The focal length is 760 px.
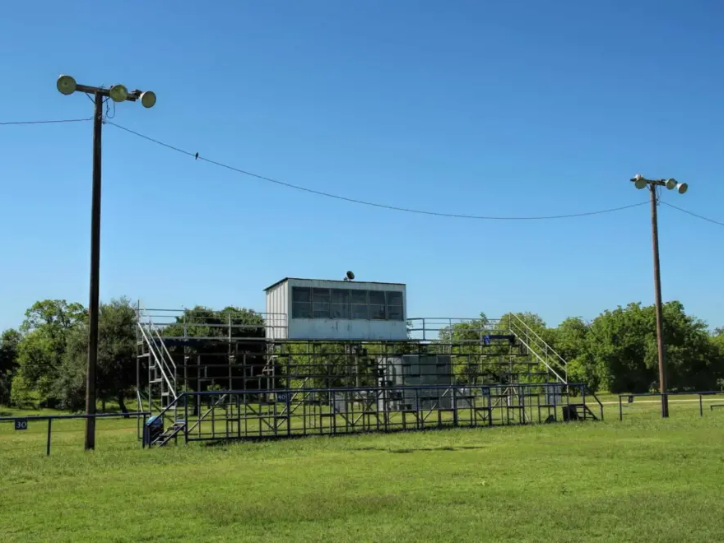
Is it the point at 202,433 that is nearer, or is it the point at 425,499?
the point at 425,499

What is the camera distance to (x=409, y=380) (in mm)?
32588

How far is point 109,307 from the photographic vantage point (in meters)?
54.7

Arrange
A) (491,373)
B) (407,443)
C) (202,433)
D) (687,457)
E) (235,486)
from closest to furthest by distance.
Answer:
1. (235,486)
2. (687,457)
3. (407,443)
4. (202,433)
5. (491,373)

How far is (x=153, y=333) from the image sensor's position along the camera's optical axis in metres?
27.2

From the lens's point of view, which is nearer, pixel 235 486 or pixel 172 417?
pixel 235 486

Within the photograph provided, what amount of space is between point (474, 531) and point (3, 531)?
212 inches

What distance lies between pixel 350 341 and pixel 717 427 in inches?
523

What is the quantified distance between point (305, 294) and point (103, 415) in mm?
11985

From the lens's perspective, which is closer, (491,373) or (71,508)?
(71,508)

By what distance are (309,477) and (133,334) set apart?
4195 centimetres

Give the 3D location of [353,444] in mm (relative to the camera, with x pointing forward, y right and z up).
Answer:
(19779, -226, -4515)

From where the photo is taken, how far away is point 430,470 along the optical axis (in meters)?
13.8

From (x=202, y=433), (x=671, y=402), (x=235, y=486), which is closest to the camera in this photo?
(x=235, y=486)

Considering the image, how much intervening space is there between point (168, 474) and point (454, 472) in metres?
5.26

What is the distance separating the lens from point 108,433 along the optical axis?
28.0m

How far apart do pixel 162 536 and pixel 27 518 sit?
2.33 m

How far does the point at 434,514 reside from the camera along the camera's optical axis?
9.28 meters

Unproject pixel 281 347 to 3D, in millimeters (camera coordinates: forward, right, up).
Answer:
(30682, -3247, -3084)

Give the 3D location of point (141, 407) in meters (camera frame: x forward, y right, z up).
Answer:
(24.45, -7.11, -4.40)

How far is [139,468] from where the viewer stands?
1509 cm

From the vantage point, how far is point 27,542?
8.02 m

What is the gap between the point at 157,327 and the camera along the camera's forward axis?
87.9 feet
